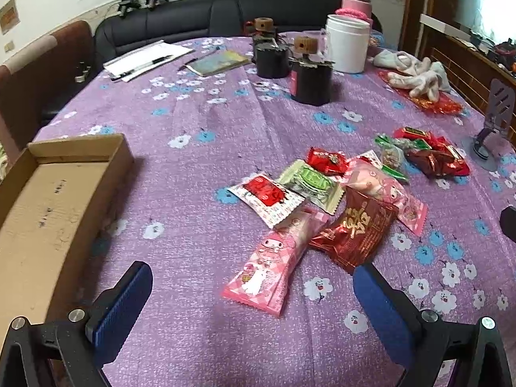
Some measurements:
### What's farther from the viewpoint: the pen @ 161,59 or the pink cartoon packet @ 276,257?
the pen

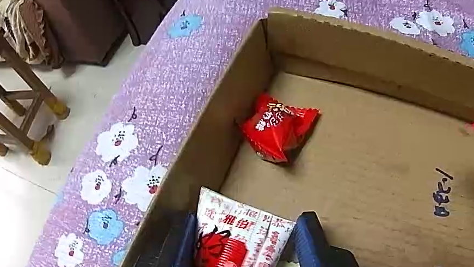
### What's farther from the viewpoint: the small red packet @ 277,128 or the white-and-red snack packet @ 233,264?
the small red packet

